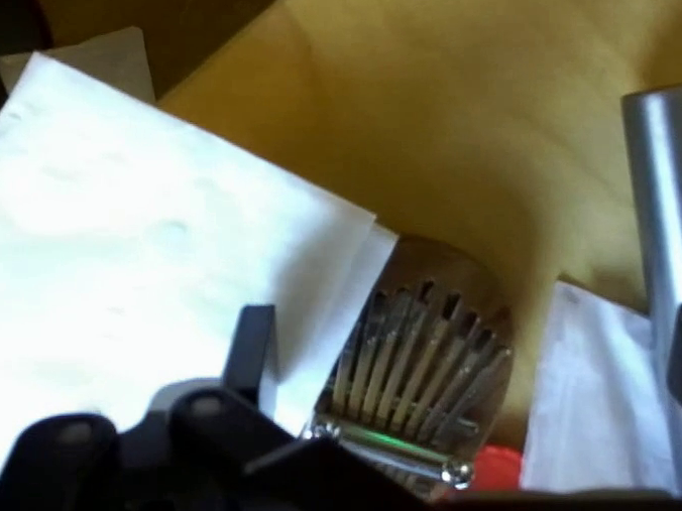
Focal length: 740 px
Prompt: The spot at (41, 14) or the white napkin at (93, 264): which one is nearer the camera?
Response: The white napkin at (93, 264)

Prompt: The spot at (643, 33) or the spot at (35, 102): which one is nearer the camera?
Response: The spot at (35, 102)

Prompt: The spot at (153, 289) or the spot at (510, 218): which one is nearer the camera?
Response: The spot at (153, 289)

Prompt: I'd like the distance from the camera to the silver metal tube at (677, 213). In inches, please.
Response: 7.0 inches

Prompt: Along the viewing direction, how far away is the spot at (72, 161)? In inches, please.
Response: 6.3 inches

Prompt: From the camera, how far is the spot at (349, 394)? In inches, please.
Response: 6.6 inches

